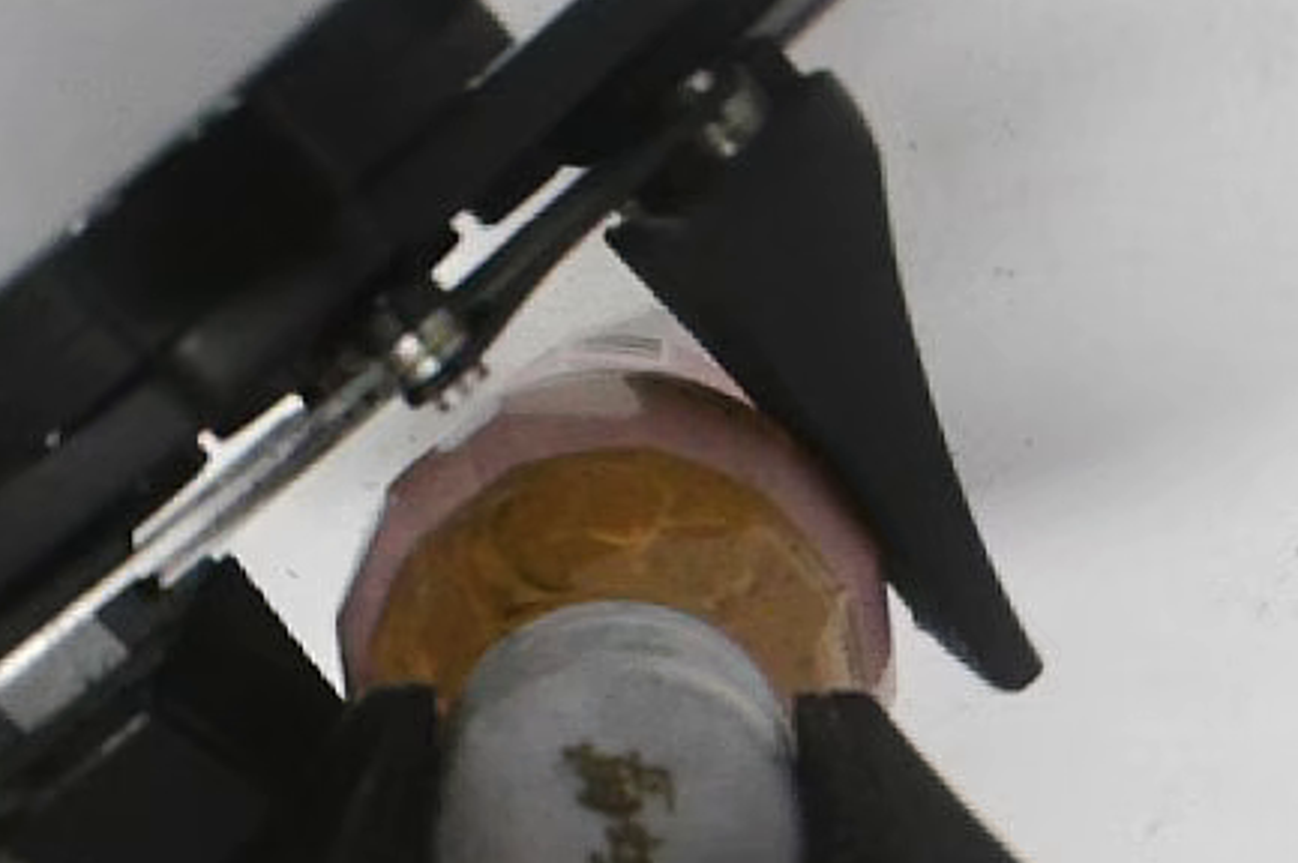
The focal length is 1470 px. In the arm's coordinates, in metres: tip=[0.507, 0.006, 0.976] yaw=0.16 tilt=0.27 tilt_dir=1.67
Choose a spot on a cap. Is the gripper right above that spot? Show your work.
Cap: pixel (616, 852)
Going straight down, the gripper lands at: (622, 807)
Error right in the picture ≈ -0.001 m
Error up in the picture ≈ 0.003 m
Picture right, in the arm's axes = (cos(yaw), sin(yaw)) = (cos(0.16), sin(0.16)) = (0.987, 0.159)
Picture up, in the arm's axes = (-sin(yaw), cos(yaw)) = (-0.159, 0.987)
Move = error right · picture right + error up · picture up = -0.001 · (0.987, 0.159) + 0.003 · (-0.159, 0.987) = (-0.001, 0.003) m
Goal = tip + move = (0.507, 0.006) + (-0.001, 0.003) = (0.506, 0.009) m
Length of the move = √((-0.001)² + 0.003²) = 0.003 m
Lined up (within 0.02 m)? 0.003 < 0.02, so yes
